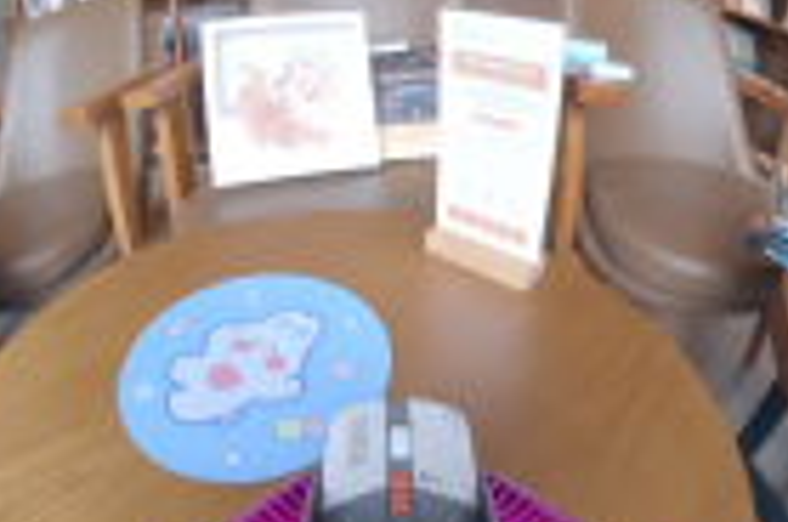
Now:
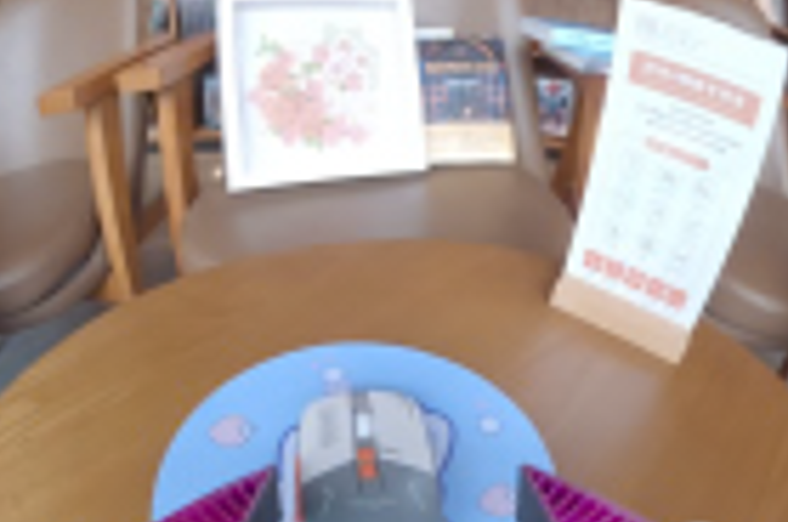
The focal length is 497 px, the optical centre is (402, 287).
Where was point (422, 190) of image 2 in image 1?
[377, 181]
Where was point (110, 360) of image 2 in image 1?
[108, 293]
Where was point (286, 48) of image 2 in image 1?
[259, 68]
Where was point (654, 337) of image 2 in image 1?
[502, 269]
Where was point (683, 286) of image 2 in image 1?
[521, 227]
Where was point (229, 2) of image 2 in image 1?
[210, 33]
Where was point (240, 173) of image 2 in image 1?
[224, 172]
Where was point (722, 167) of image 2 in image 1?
[528, 127]
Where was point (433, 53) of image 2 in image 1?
[388, 65]
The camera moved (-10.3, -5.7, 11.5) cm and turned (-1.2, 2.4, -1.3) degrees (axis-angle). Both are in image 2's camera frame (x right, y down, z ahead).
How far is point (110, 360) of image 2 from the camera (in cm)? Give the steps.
In image 1: (108, 293)
Lens distortion: too large to triangulate
Depth by eye ≈ 28.1 cm
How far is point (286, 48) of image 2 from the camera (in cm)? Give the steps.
In image 1: (259, 68)
Lens distortion: too large to triangulate
Depth by eye ≈ 63.0 cm
